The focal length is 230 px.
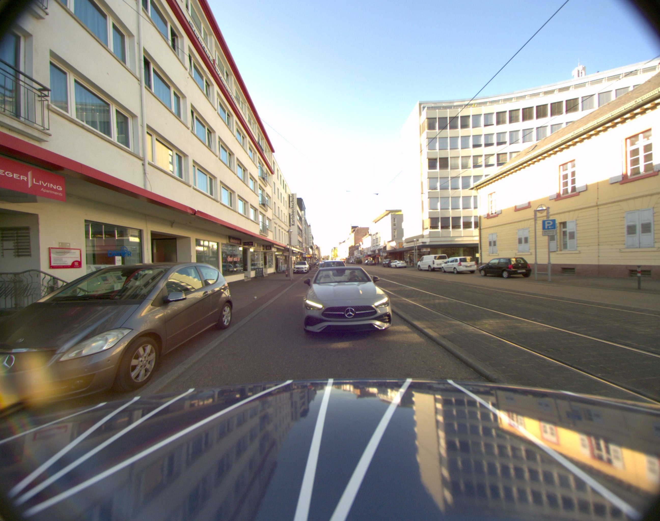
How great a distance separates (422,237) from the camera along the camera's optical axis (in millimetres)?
39161

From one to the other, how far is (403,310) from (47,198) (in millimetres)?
8355

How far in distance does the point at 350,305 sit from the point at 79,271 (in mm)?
7222

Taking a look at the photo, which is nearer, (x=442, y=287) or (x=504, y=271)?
(x=442, y=287)

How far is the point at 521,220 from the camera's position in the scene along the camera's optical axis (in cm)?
1937

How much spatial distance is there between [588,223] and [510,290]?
8.89 m

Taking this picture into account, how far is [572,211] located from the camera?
1539 cm

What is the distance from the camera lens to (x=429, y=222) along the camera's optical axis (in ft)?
123

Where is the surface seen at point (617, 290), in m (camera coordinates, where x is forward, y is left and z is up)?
(10.19, -12.59, -1.21)

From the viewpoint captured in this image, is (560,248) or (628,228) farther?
(560,248)

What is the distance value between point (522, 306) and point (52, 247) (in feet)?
42.1

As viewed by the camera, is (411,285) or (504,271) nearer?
(411,285)

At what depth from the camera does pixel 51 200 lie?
4.36 m

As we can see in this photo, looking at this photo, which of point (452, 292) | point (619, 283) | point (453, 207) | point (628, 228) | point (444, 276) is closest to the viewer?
point (452, 292)

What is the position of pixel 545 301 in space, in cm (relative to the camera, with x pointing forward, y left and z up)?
(801, -740, -131)

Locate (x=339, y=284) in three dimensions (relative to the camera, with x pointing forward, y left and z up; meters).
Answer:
(7.67, -0.26, -0.69)

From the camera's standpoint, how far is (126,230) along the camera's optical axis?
7.62m

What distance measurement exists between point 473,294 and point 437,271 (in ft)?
63.7

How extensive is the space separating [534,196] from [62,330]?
25.3 metres

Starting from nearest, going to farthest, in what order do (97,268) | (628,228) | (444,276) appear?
1. (97,268)
2. (628,228)
3. (444,276)

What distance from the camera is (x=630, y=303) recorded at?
7774mm

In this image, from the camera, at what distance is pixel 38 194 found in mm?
4158

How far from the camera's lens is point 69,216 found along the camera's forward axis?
19.4 feet
